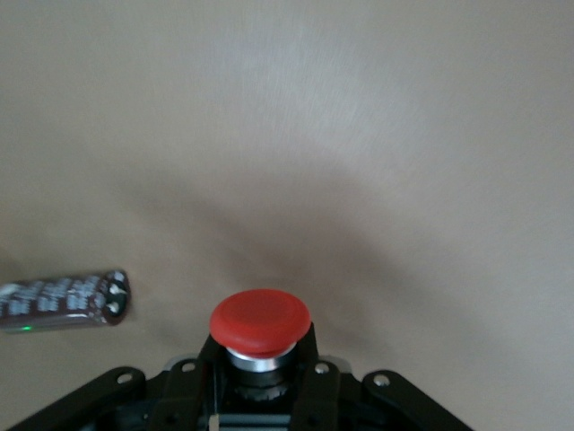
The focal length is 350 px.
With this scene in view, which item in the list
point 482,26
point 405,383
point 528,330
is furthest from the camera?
point 528,330

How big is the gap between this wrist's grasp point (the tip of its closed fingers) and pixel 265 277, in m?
0.041

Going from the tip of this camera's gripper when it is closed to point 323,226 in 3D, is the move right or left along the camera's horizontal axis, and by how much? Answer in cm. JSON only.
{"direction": "right", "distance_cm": 2.9}

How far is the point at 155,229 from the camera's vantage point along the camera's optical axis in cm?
19.4

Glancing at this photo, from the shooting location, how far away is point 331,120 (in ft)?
0.584

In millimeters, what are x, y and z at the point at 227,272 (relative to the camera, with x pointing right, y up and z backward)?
(-35, -31, -196)

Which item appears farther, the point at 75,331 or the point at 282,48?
the point at 75,331

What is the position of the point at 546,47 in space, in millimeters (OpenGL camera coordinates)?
(124, 82, -165)

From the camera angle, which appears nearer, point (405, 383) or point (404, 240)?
point (405, 383)

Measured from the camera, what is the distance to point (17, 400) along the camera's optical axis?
0.718 ft

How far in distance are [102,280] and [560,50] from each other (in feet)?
0.849

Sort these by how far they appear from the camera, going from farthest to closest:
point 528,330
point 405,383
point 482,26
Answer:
point 528,330, point 482,26, point 405,383

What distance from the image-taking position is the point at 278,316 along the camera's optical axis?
14.0 centimetres

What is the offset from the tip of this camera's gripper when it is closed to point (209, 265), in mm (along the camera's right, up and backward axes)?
(-34, 32, -32)

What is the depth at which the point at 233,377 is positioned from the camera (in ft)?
0.437

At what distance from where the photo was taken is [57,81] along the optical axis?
0.605 ft

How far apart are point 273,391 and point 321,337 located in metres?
0.072

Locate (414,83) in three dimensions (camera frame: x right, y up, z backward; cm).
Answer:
(6.3, 6.6, -17.2)

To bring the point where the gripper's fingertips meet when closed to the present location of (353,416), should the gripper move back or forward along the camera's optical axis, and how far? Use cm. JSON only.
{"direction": "back", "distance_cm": 5.8}

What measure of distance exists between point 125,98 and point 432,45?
0.524 ft

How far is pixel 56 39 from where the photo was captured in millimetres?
181

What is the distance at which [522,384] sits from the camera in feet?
0.638

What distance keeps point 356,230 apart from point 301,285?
44mm

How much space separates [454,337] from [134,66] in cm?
22.7

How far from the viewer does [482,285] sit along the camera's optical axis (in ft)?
0.612

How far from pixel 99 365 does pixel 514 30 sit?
29.2cm

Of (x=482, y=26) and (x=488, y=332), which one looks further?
(x=488, y=332)
